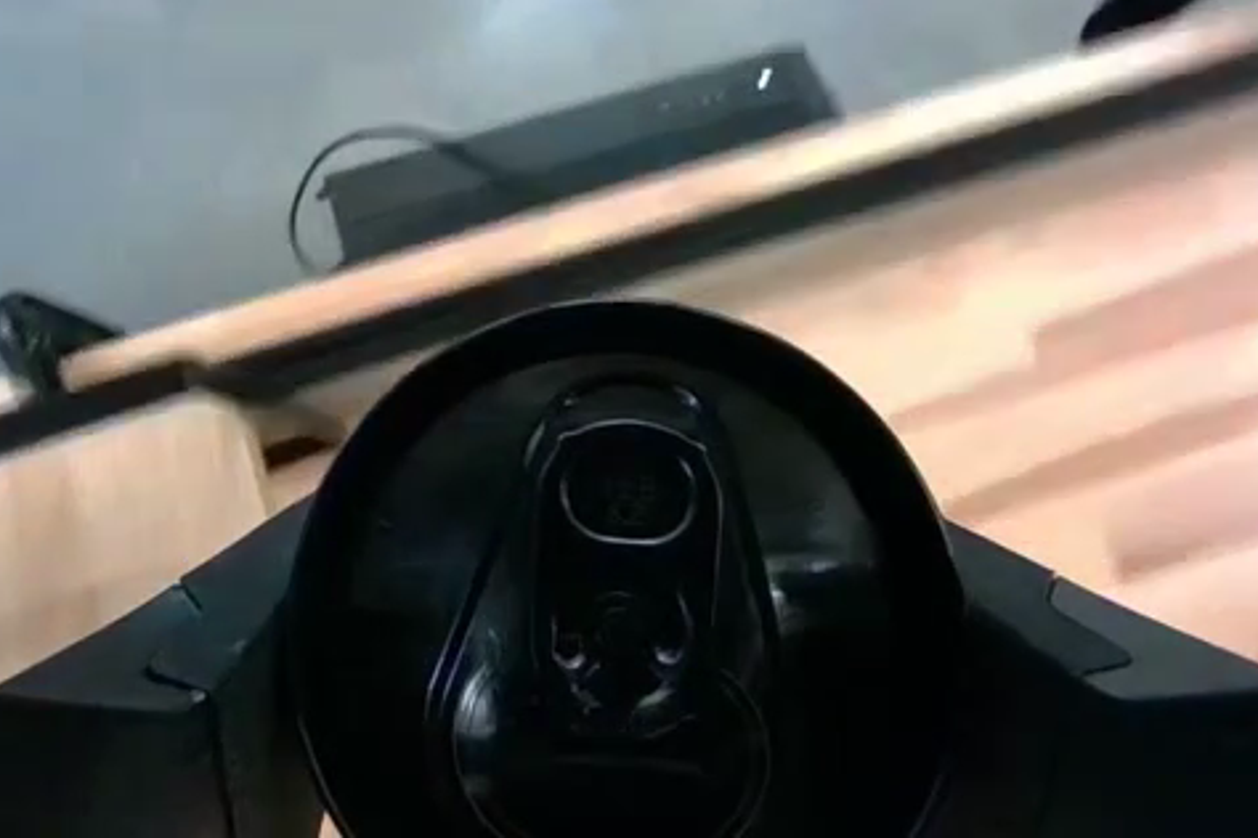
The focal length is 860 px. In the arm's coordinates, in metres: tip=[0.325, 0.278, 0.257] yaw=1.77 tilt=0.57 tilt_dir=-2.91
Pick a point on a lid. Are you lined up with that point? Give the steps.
Lid: pixel (627, 544)
Going straight down, the gripper lands at: (591, 517)
Error right in the picture ~ 0.000 m
Error up in the picture ~ -0.004 m
Picture right, in the arm's axes = (cos(yaw), sin(yaw)) = (cos(1.77), sin(1.77)) = (-0.198, 0.980)
Picture up, in the arm's axes = (-sin(yaw), cos(yaw)) = (-0.980, -0.198)
Move = error right * picture right + error up * picture up = 0.000 * (-0.198, 0.980) + (-0.004) * (-0.980, -0.198) = (0.004, 0.001) m
New position = tip + move = (0.325, 0.278) + (0.004, 0.001) = (0.329, 0.279) m
Length of the move = sqrt(0.004**2 + 0.001**2) = 0.004 m
Lined up (within 0.02 m)? 0.004 < 0.02, so yes
